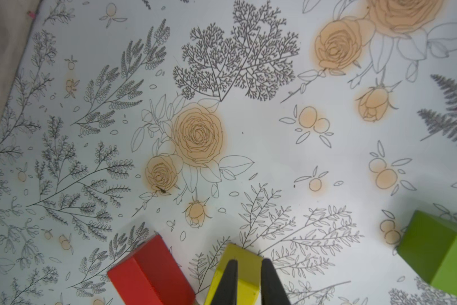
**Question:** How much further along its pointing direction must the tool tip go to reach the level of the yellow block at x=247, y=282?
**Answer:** 0.4 inches

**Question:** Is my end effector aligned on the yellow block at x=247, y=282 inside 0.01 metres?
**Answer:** no

